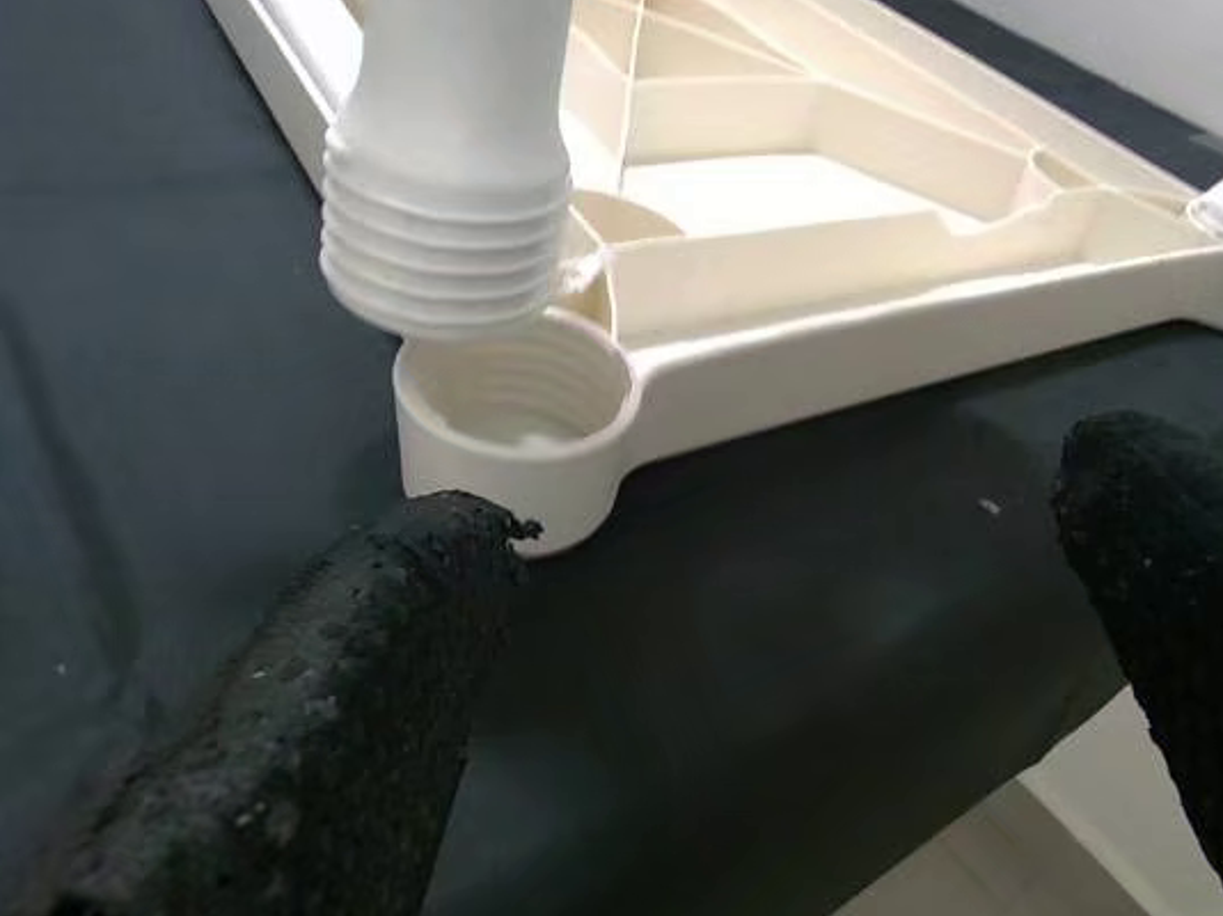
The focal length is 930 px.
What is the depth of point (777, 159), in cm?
42.3
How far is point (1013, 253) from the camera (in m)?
0.363
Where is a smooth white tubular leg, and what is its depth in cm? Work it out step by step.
Location: (447, 186)
Endpoints: (347, 104), (557, 117)
Apparent size = sqrt((557 - 347)^2 + (117 - 104)^2) = 210 px
Real size ≈ 3.7 cm
Distance from the camera = focal length * real size / apparent size = 930 * 3.7 / 210 = 16.4 cm
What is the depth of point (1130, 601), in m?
0.087
